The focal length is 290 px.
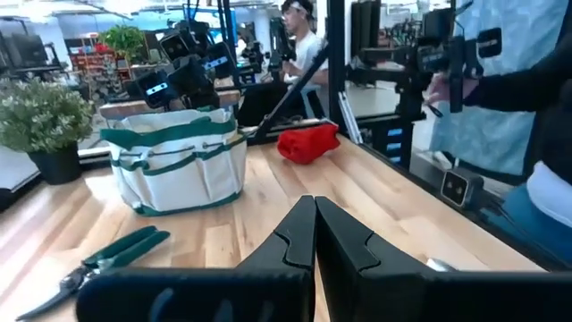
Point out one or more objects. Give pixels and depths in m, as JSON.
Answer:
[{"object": "bag", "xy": [174, 165], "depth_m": 0.426}]

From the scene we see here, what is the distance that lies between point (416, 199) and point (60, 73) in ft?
15.72

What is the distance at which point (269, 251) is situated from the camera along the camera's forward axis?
0.07 meters

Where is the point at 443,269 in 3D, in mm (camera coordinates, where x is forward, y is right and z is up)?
(320, 174, -119)

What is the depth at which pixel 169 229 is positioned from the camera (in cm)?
43.4

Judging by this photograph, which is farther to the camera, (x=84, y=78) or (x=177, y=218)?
(x=84, y=78)

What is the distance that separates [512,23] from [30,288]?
8.674ft

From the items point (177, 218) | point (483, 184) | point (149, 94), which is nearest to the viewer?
point (483, 184)

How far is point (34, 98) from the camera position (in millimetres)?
538

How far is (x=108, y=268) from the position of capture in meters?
0.35

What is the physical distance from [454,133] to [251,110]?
201.1cm

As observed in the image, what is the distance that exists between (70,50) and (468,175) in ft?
15.70

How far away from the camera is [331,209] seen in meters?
0.09

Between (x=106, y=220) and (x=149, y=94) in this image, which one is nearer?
(x=106, y=220)

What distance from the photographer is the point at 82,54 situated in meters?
3.77

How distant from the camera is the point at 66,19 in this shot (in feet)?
11.89

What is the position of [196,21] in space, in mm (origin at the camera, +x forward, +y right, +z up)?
(577, -184, 283)

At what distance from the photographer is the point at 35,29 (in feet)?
11.82
